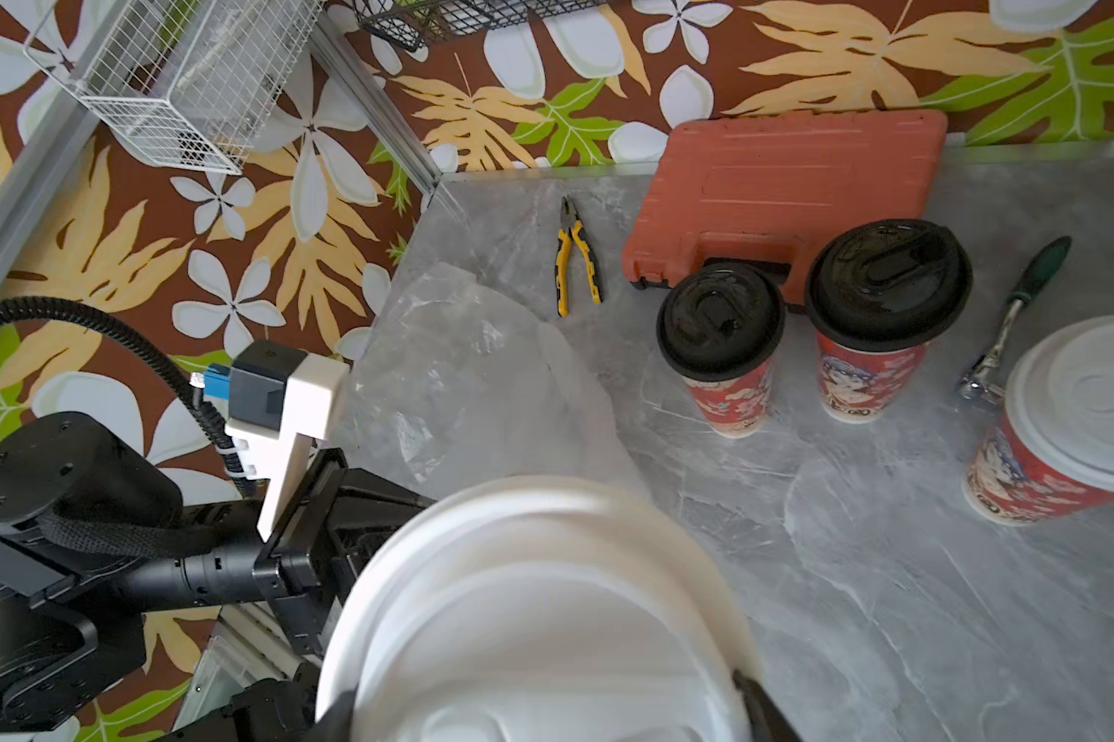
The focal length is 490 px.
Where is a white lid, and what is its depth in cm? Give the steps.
Position in the image: (539, 645)
Opposite edges: (321, 677), (730, 677)
Size in pixels = 730 - 321 = 409 px
Real size ≈ 7.3 cm
Depth = focal length * real size / size in pixels = 490 * 7.3 / 409 = 8.7 cm
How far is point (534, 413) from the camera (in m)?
0.614
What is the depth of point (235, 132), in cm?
49.1
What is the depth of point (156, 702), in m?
0.703
